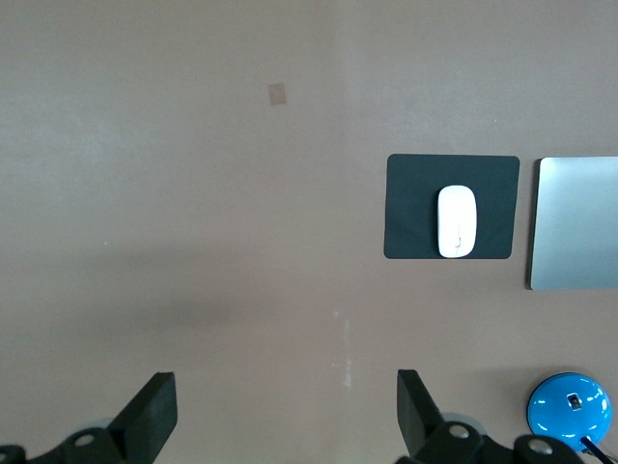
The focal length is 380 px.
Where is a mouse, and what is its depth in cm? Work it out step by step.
Pixel: (456, 198)
Endpoints: (457, 185), (457, 257)
Size in pixels = 257 - 185 = 72 px
Actual size: about 11.2 cm
Distance = focal length * actual size / size in pixels = 380 * 11.2 / 72 = 59.1 cm
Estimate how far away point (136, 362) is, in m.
0.61
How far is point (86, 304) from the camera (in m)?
0.59
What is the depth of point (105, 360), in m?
0.61
